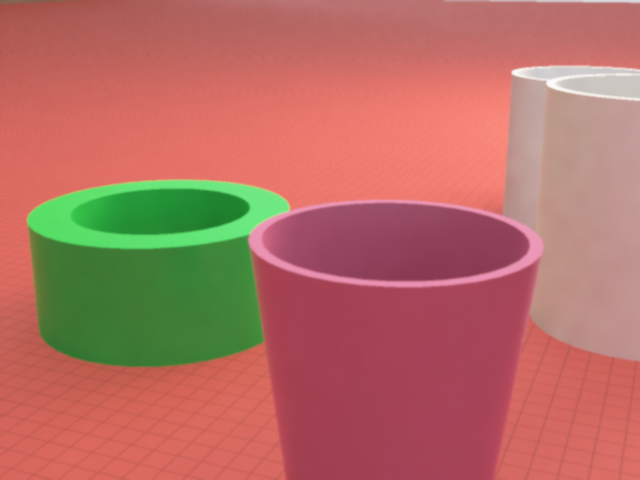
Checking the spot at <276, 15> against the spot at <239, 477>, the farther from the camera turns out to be the spot at <276, 15>.
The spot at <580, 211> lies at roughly 33.5 centimetres from the camera.
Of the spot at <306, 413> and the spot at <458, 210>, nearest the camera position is the spot at <306, 413>.
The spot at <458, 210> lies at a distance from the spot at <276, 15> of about 295.9 centimetres.
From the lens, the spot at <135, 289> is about 32.2 centimetres away.
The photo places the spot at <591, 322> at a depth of 34.1 centimetres.
